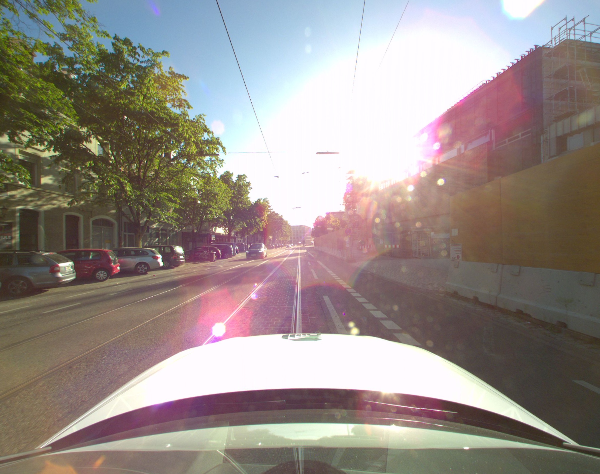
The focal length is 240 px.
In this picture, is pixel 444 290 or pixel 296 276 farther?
pixel 296 276

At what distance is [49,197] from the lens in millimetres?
14496

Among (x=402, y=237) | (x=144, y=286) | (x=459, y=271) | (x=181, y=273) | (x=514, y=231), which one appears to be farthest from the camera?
(x=402, y=237)

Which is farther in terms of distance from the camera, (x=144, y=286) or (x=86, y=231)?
(x=86, y=231)

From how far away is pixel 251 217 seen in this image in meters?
36.6

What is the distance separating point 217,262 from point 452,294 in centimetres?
1865

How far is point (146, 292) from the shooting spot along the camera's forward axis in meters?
7.55

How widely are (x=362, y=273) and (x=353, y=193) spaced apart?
167 ft

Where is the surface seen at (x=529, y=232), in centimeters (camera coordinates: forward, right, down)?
(501, 473, -9)

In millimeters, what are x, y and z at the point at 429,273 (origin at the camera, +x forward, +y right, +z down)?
(11445, 6140, 1734)

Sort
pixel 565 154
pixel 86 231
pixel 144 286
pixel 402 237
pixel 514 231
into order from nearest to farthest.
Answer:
pixel 565 154, pixel 514 231, pixel 144 286, pixel 86 231, pixel 402 237

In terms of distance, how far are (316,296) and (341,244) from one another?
59.4 feet

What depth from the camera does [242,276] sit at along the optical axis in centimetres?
1114

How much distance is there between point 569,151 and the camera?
421 centimetres

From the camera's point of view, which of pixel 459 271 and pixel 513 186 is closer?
pixel 513 186

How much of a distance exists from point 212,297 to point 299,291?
2.51 meters

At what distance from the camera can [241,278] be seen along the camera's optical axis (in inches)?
418

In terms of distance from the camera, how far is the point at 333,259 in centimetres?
2335

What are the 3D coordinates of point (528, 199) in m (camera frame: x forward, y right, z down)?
(5.00, 4.70, -0.76)

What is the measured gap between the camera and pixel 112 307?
580 centimetres

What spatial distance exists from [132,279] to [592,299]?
15.1 m

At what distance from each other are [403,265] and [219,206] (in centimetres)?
1715

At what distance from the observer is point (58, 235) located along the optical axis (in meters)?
14.9
